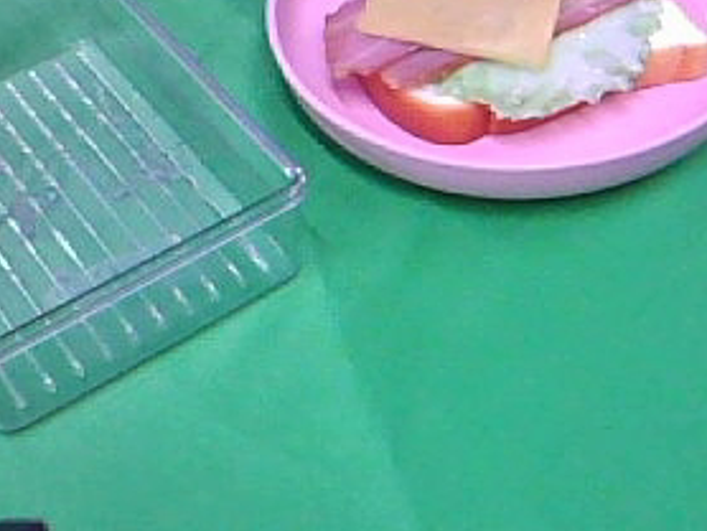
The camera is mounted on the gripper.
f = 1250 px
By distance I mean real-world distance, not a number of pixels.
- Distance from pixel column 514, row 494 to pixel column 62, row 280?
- About 19.0 cm.
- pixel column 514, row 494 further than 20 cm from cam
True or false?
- True.
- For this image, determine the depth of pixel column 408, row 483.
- About 40.9 cm.
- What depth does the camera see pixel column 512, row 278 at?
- About 46.1 cm.
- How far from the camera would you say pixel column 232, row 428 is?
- About 42.8 cm.
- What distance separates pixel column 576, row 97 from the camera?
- About 49.4 cm.
